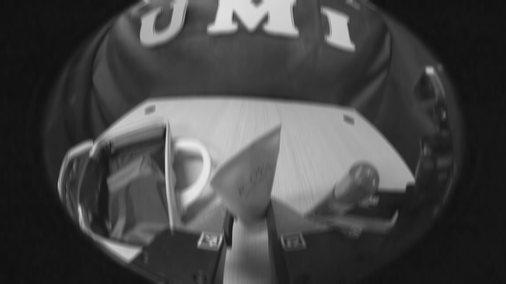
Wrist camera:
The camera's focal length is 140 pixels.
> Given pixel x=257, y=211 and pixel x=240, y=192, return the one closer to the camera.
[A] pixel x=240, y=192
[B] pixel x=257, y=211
[A] pixel x=240, y=192
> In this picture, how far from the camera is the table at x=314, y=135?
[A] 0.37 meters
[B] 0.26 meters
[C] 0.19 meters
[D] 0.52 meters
[A] 0.37 meters
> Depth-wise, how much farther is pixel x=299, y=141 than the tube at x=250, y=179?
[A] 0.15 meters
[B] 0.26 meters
[B] 0.26 meters
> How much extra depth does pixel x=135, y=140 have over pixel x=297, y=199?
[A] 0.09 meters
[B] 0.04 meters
[B] 0.04 meters
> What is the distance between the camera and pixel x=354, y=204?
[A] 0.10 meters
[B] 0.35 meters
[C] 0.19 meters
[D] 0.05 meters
[A] 0.10 meters
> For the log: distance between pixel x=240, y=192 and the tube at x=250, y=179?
0.01 meters
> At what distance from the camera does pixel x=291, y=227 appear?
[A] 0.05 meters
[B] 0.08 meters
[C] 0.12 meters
[B] 0.08 meters
